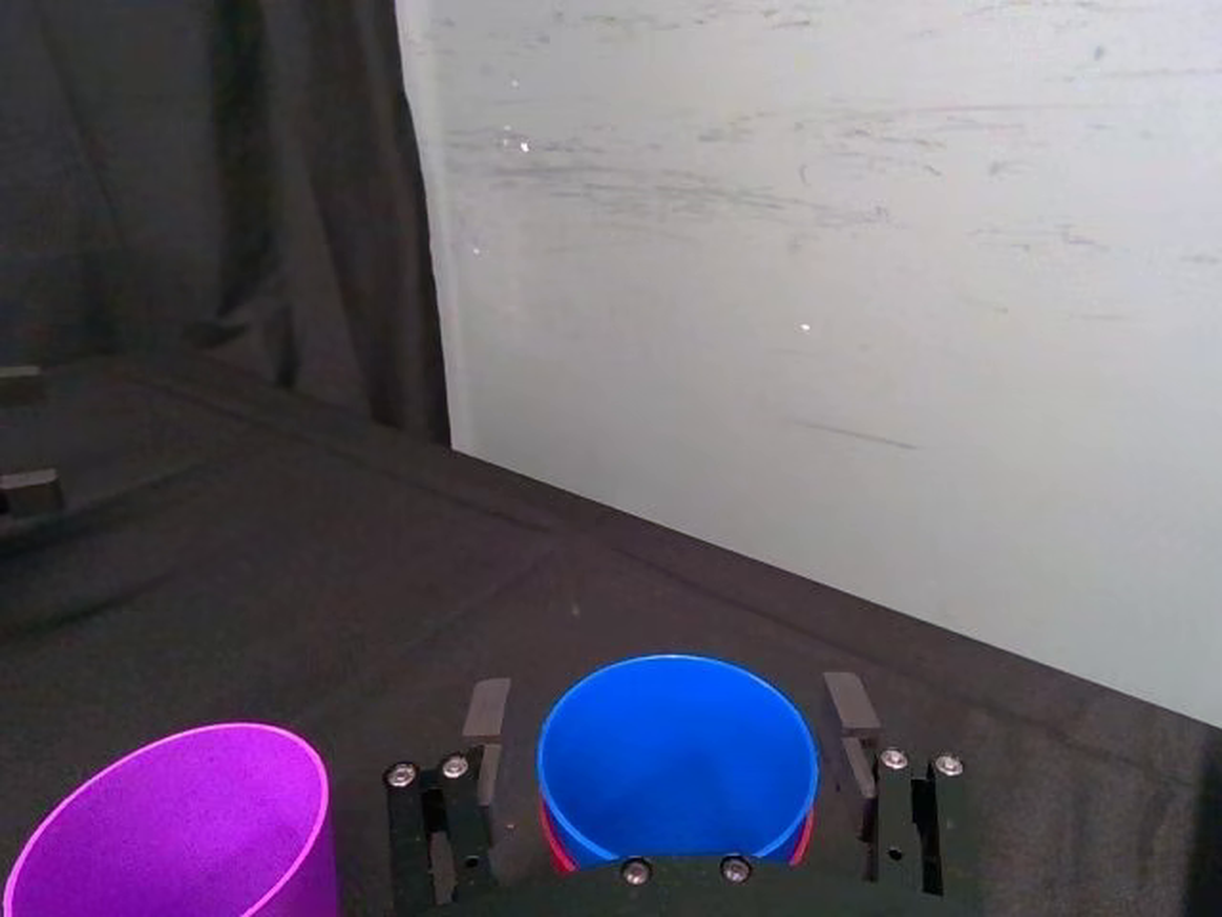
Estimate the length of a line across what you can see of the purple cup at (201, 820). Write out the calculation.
Real span ≈ 6.4 cm
Edge pixels: (44, 820), (329, 820)
Span in pixels = 329 − 44 = 285 px
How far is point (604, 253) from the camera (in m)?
0.750
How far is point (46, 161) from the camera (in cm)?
65.5
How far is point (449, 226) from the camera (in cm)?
86.3
